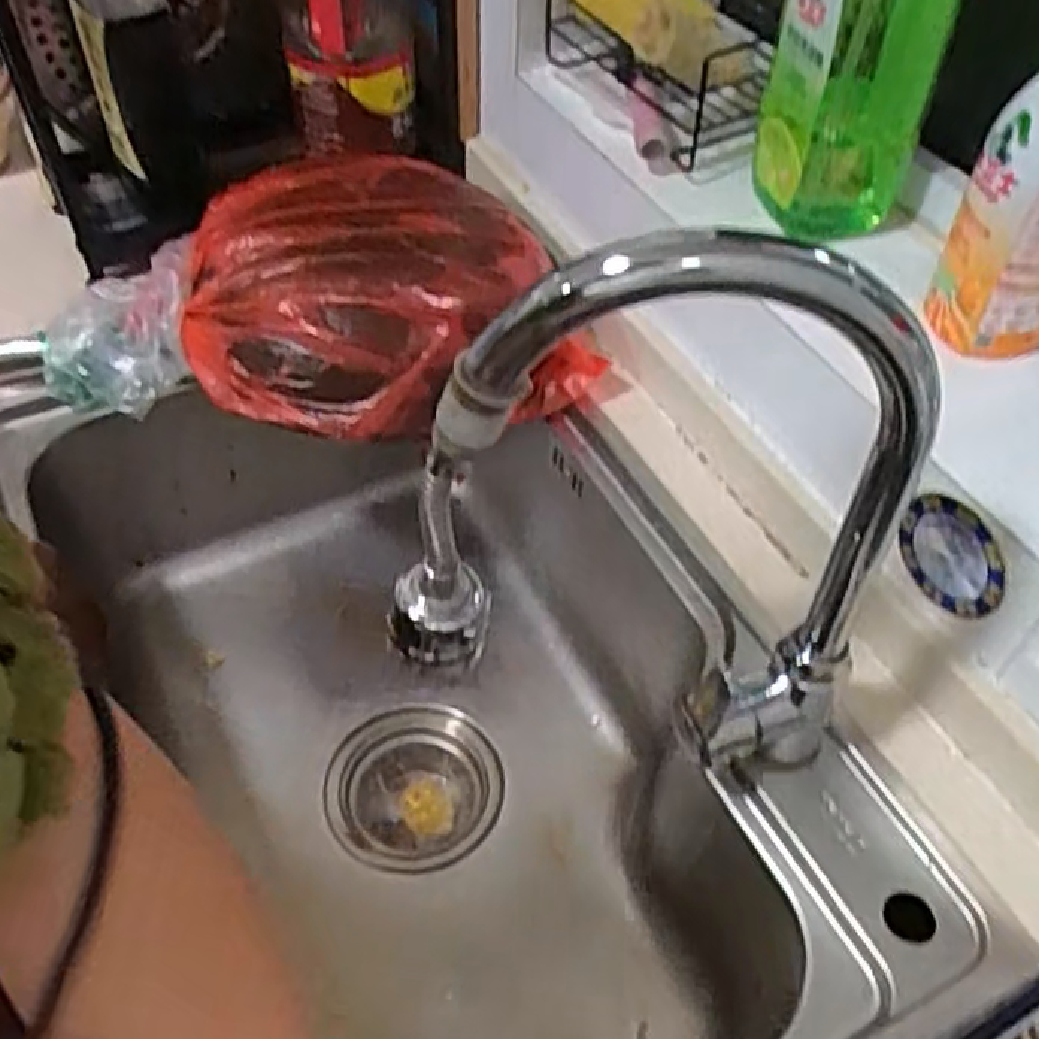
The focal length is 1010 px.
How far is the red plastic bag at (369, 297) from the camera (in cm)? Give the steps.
Edges: (186, 363), (609, 363)
Real span ≈ 32.5 cm
Apparent span = 609 - 186 = 423 px
Distance from the camera = focal length * real span / apparent span = 1010 * 32.5 / 423 = 77.6 cm
